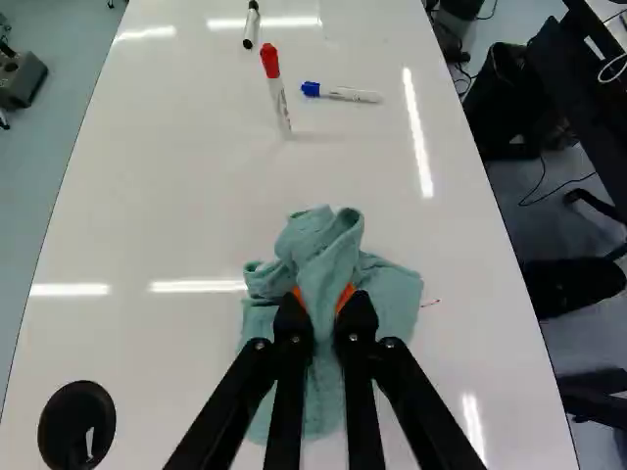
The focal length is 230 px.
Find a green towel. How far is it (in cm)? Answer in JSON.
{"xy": [316, 249], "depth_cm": 13.8}
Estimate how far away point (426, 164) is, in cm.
32.8
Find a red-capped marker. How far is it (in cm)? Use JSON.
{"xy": [268, 53], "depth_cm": 23.5}
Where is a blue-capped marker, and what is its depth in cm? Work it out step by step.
Position in the image: (314, 90)
Endpoints: (300, 88), (381, 96)
Size in pixels = sqrt((381 - 300)^2 + (96 - 88)^2) = 81 px
Real size: about 12.6 cm
Distance from the camera = focal length * real size / size in pixels = 230 * 12.6 / 81 = 35.8 cm
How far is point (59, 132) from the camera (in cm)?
130.3
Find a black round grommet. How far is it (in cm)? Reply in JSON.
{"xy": [76, 421], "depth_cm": 23.0}
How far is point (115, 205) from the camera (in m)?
0.31
